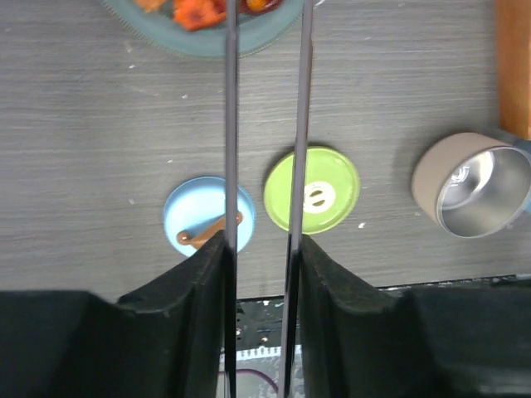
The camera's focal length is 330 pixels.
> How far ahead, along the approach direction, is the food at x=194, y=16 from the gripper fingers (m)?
0.214 m.
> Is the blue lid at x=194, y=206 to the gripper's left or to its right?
Left.
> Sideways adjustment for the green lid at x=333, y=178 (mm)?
Right by 81 mm.
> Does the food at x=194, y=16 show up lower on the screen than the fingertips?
No.
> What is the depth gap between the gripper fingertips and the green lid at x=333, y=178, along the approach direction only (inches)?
7.3 in.
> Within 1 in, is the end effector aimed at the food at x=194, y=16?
No.
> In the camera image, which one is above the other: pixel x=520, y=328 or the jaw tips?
The jaw tips.
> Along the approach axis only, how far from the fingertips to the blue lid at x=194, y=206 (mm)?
146 mm.
